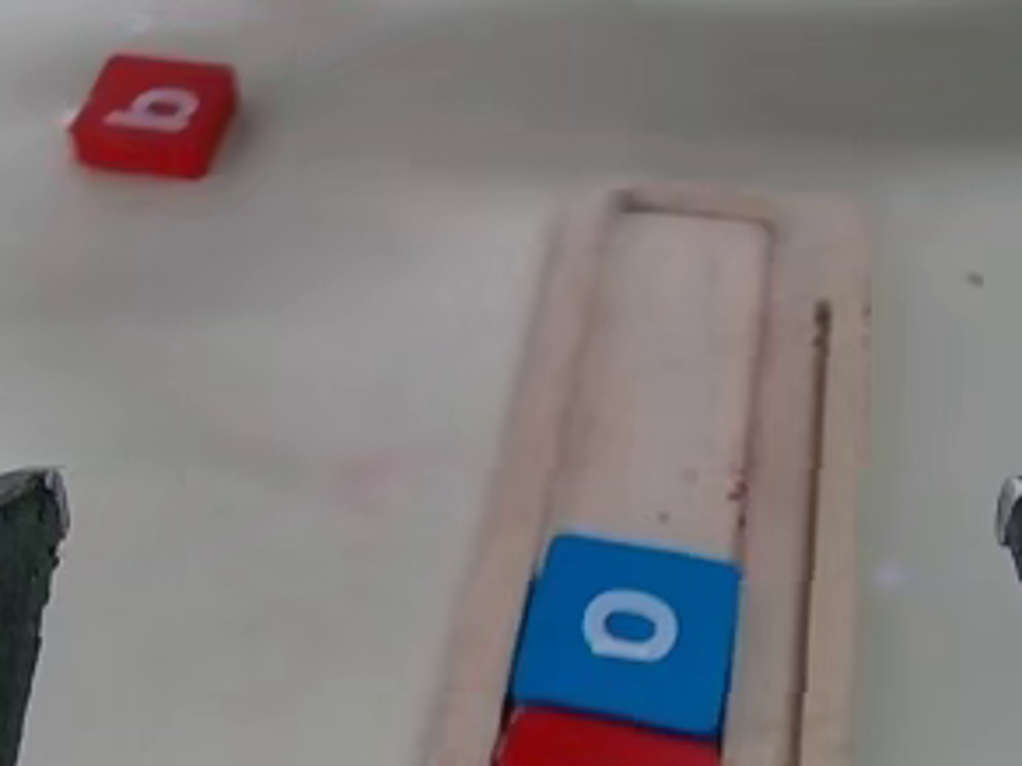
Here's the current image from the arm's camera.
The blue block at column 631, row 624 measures 3.1 cm across.
